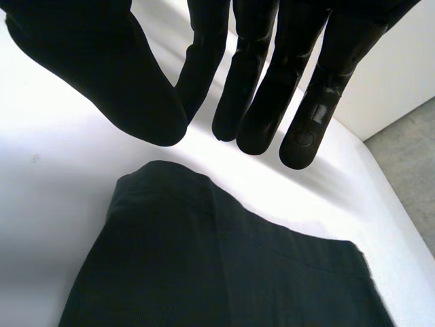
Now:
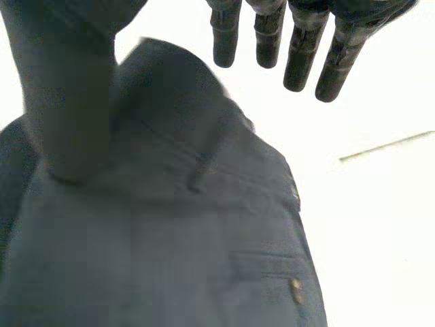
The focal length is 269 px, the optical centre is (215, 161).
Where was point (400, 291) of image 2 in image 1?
out of view
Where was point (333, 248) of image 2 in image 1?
[395, 242]
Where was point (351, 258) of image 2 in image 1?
[416, 245]
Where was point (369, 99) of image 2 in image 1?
[376, 75]
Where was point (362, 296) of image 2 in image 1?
out of view
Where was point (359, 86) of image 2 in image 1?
[363, 65]
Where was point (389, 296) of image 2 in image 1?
out of view
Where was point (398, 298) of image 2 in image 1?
out of view
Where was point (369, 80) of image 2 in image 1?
[371, 56]
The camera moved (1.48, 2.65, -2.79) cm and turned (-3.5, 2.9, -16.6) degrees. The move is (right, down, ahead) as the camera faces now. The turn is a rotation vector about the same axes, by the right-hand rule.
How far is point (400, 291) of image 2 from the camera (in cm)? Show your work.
Match in image 1: out of view, so can't triangulate
Estimated depth ≈ 60.7 cm
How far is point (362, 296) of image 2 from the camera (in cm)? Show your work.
Match in image 1: out of view, so can't triangulate
Estimated depth ≈ 61.0 cm
